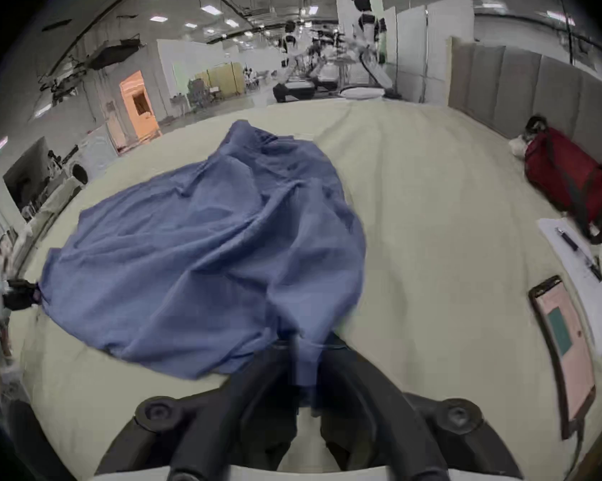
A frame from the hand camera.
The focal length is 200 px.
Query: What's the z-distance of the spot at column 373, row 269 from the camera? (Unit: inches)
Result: 5.8 inches.
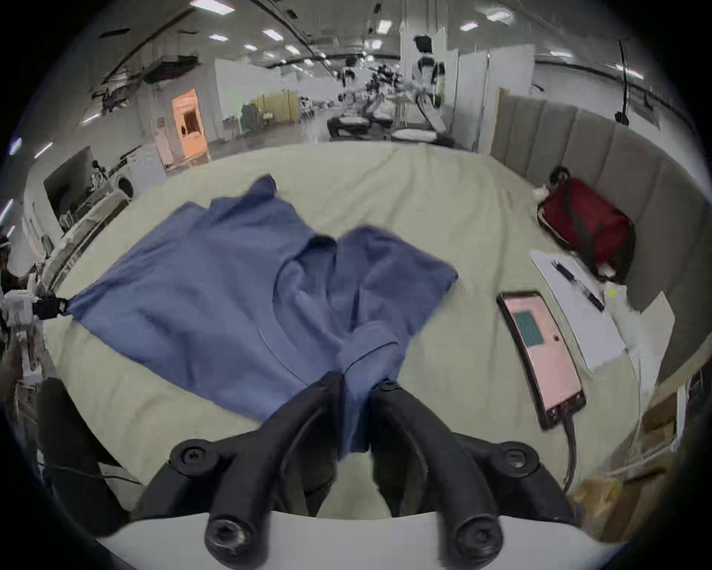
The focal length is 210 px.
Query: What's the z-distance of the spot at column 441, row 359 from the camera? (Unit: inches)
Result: 6.8 inches.
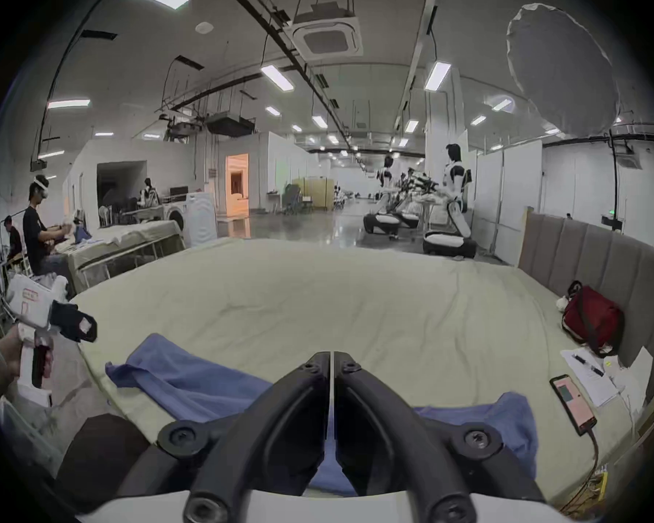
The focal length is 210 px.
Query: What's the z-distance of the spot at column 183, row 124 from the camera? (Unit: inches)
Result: 195.8 inches.
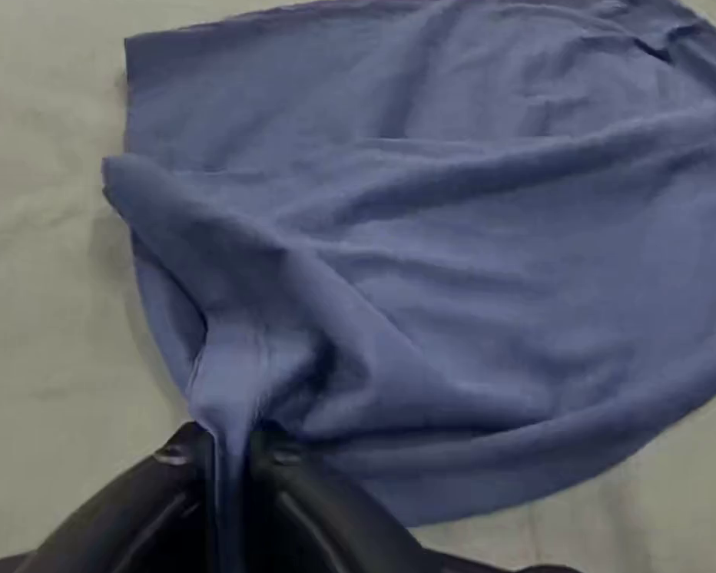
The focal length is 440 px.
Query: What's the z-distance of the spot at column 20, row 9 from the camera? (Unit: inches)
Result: 12.5 inches.
